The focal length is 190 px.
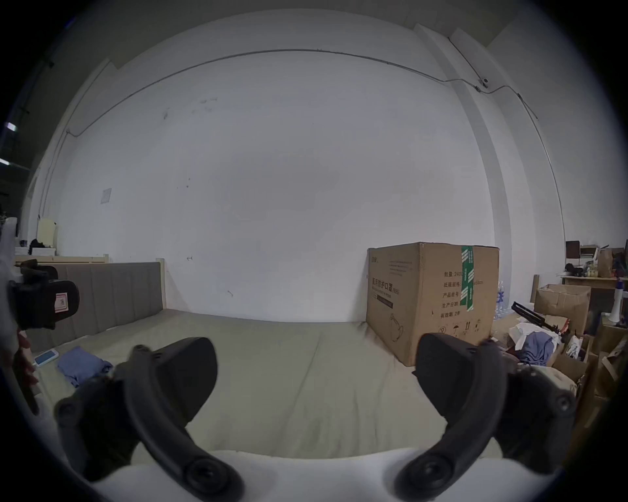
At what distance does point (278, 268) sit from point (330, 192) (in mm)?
619

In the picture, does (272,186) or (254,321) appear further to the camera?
(272,186)

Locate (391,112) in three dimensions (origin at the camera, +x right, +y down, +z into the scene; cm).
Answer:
(69.8, -125.1, 127.5)

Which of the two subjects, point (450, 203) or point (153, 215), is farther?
point (450, 203)

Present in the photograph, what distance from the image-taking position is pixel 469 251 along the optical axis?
0.612 metres

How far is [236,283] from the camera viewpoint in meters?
1.168

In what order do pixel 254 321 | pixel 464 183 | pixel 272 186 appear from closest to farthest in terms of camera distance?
pixel 254 321, pixel 272 186, pixel 464 183

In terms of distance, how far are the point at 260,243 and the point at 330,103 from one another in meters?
1.303

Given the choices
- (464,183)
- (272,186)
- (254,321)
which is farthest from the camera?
(464,183)

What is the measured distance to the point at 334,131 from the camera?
1.238m

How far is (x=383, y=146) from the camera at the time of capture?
1.257 metres

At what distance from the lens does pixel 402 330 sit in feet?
2.243

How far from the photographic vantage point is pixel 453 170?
4.263 feet

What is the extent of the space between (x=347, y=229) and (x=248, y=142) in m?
0.989

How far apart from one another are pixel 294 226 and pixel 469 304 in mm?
1076

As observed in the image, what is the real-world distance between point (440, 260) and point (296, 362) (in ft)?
2.252

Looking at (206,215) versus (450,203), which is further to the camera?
(450,203)

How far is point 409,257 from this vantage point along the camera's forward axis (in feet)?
2.242

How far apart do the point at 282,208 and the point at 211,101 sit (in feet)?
4.428

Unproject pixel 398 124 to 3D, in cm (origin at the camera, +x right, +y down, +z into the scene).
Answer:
(74.4, -111.6, 127.5)

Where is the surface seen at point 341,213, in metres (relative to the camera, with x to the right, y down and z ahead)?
(0.185, -0.254, 1.222)

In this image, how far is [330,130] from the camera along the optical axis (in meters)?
1.237

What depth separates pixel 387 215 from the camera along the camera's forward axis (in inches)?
48.79
